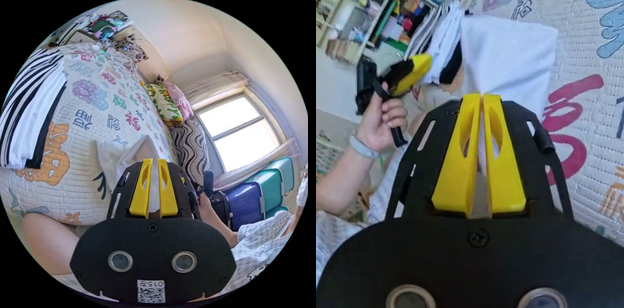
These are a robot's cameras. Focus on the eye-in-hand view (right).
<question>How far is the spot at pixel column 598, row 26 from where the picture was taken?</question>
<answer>The depth is 19.1 cm.</answer>
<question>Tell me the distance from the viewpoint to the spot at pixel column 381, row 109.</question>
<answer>Around 32.4 cm.</answer>
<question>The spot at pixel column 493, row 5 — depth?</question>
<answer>Close to 43.5 cm.</answer>
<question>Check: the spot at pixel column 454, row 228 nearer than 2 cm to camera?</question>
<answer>nope</answer>
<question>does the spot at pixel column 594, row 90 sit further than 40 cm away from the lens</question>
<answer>nope</answer>
